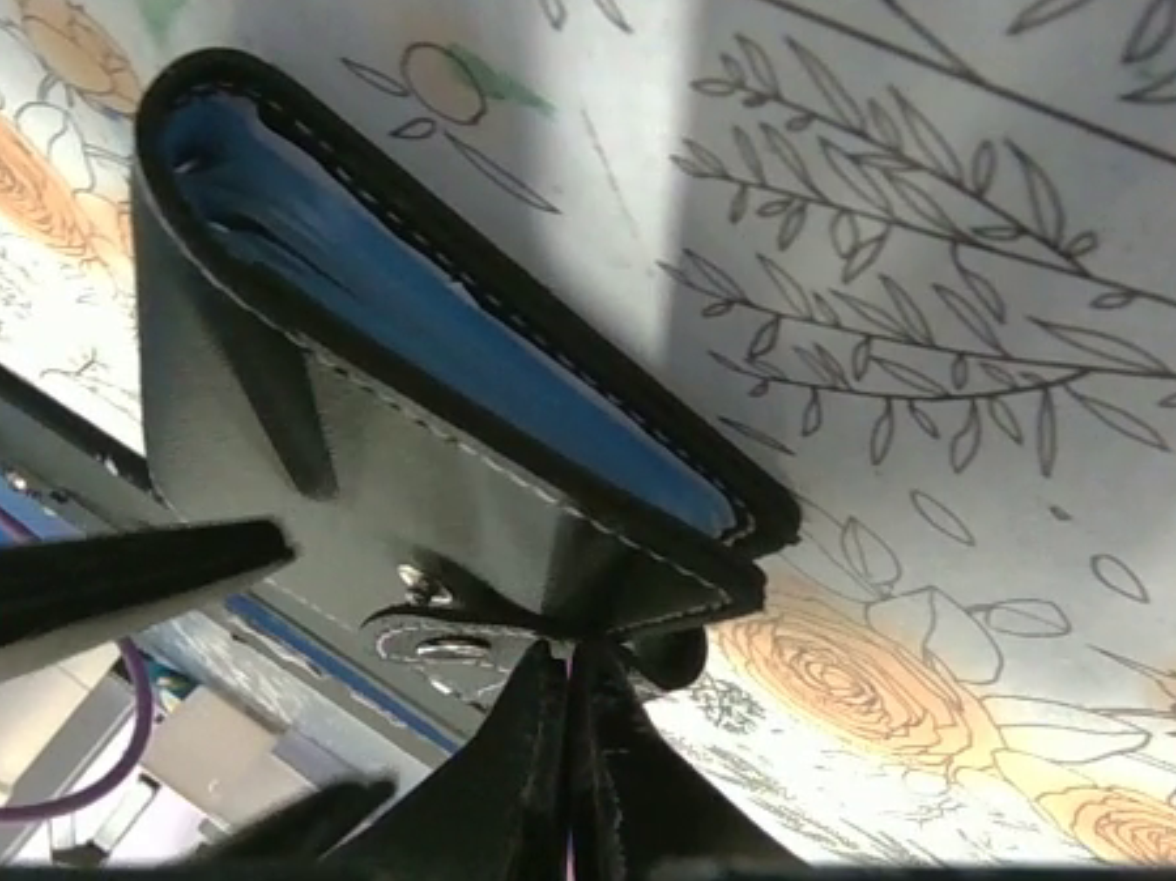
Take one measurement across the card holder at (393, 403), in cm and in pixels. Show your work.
Actual size ≈ 8.3 cm
Edges: (134, 215), (685, 677)
Size in pixels = √((685 - 134)² + (677 - 215)²) = 719 px
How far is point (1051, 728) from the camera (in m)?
0.122
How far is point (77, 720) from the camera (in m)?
0.765
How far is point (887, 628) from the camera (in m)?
0.126
